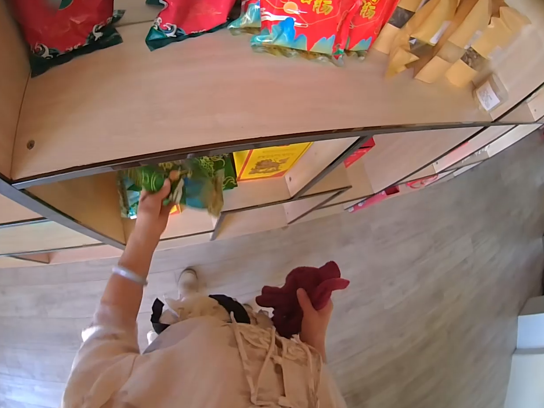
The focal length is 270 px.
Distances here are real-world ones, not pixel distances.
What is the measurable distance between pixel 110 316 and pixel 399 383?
1.985 metres

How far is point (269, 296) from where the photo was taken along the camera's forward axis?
1.824ft

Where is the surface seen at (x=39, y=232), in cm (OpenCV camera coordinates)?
(-86.6, 13.2, 73.8)

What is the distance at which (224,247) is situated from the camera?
143.2cm

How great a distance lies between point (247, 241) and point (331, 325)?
0.698 metres

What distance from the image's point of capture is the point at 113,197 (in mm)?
648

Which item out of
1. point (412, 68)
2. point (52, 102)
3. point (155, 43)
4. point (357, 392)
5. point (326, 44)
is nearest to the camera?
point (52, 102)

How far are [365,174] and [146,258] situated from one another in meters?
1.151

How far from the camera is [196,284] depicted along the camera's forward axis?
1.276m

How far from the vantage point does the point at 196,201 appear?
1.682ft

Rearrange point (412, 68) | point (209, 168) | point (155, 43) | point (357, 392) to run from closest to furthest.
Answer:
point (155, 43) < point (412, 68) < point (209, 168) < point (357, 392)

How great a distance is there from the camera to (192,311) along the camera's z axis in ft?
1.568

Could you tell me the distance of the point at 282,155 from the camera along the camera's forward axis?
647 millimetres

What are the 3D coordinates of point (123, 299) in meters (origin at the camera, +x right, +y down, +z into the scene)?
(-0.240, 0.167, 0.384)

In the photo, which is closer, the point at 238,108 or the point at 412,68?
the point at 238,108

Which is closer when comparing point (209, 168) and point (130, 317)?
point (130, 317)

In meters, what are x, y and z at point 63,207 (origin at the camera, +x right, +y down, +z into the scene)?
(-0.430, 0.017, 0.440)

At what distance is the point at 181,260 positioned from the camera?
4.314 ft

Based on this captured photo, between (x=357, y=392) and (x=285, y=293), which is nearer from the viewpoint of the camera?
(x=285, y=293)

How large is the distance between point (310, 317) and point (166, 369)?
29.8cm

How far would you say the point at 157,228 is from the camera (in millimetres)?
464

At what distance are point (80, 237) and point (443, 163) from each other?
1.800m

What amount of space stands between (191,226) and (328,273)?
30.09 inches
